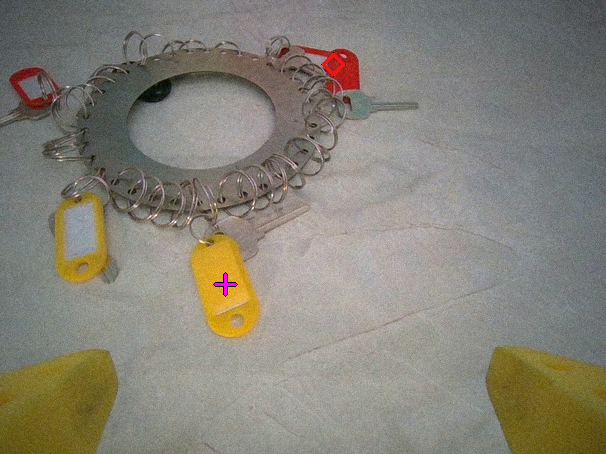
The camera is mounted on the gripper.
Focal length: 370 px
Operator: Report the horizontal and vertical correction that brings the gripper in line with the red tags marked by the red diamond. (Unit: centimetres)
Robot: right: 2.5 centimeters / up: 6.2 centimeters
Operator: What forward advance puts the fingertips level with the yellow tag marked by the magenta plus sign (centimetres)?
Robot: ~5.8 centimeters
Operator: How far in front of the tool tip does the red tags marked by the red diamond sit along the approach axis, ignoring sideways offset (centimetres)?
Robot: ~20.9 centimeters
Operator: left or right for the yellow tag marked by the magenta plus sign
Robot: left
